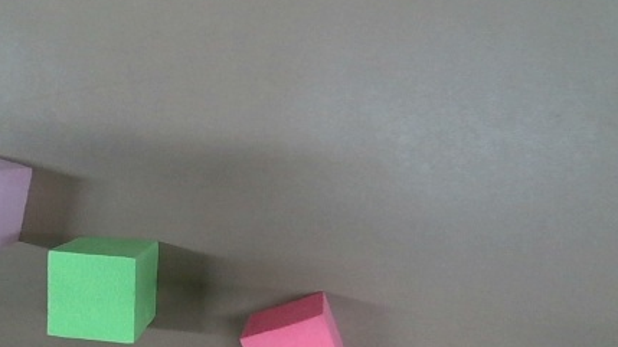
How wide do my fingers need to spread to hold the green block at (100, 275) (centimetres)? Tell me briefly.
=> Best guess: 7.4 centimeters.
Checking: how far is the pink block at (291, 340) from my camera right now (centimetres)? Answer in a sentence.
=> It's roughly 36.9 centimeters from the lens.
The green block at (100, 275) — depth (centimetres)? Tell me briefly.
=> About 37.3 centimeters from the camera.
